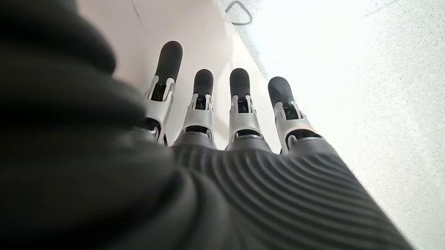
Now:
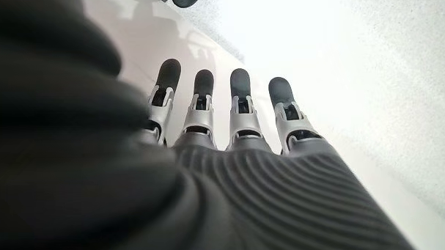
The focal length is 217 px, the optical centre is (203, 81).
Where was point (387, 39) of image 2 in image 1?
[409, 95]
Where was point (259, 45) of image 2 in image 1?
[277, 50]
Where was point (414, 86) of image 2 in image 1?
[415, 152]
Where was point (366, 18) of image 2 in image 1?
[396, 65]
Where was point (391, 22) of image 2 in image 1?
[420, 79]
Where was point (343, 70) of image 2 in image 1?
[350, 108]
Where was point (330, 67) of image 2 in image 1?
[338, 100]
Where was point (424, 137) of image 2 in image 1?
[402, 206]
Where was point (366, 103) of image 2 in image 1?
[359, 149]
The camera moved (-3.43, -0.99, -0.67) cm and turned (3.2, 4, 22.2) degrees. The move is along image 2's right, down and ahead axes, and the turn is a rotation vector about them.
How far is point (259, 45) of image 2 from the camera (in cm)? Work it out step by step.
In image 1: (277, 50)
Lens distortion: small
With the camera's turn undone = (277, 50) rotated by (-3.2, -4, -22.2) degrees = (246, 40)
Parallax in x = 246 - 259 = -13 px
Pixels from centre = 246 - 203 = 43 px
Depth = (focal length * move right - pixels from centre * move ahead) / parallax = (217 * (-3.43) - 43 * (-0.67)) / (-13) = (-744.31 - (-28.81)) / (-13) = -715.5 / (-13) = 55.0 cm
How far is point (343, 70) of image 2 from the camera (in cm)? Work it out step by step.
In image 1: (350, 108)
Lens distortion: small
With the camera's turn undone = (350, 108) rotated by (-3.2, -4, -22.2) degrees = (331, 66)
Parallax in x = 331 - 343 = -12 px
Pixels from centre = 331 - 203 = 128 px
Depth = (focal length * move right - pixels from centre * move ahead) / parallax = (217 * (-3.43) - 128 * (-0.67)) / (-12) = (-744.31 - (-85.76)) / (-12) = -658.55 / (-12) = 54.9 cm
